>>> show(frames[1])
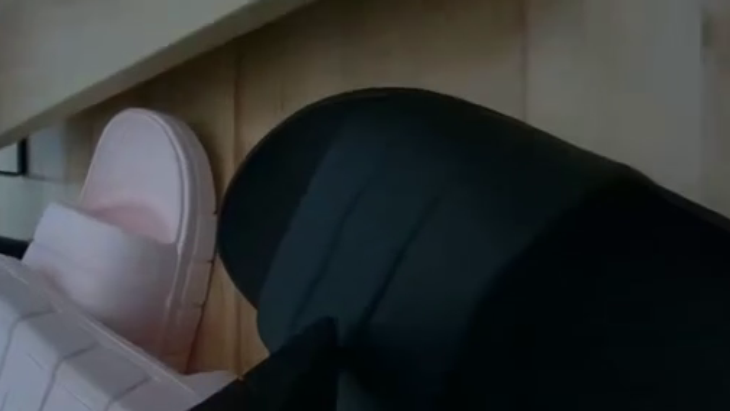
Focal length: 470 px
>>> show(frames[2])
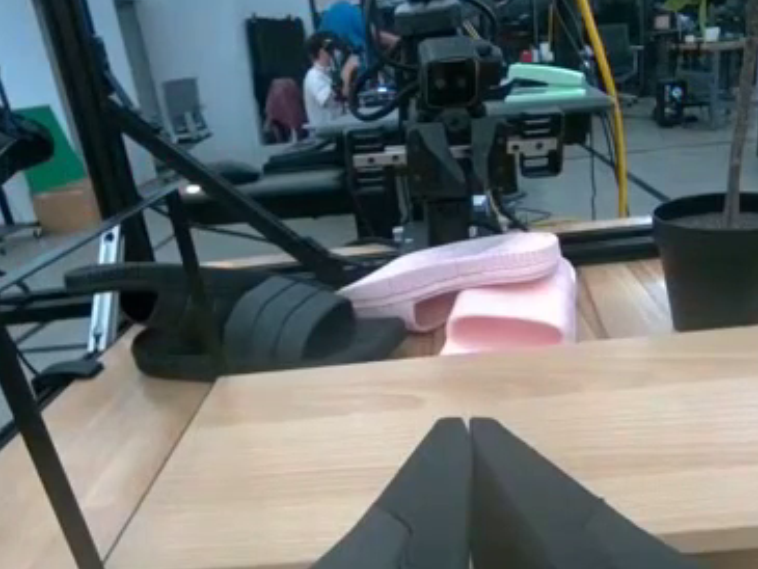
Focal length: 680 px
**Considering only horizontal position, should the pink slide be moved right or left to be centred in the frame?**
left

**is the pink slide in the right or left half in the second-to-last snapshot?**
left

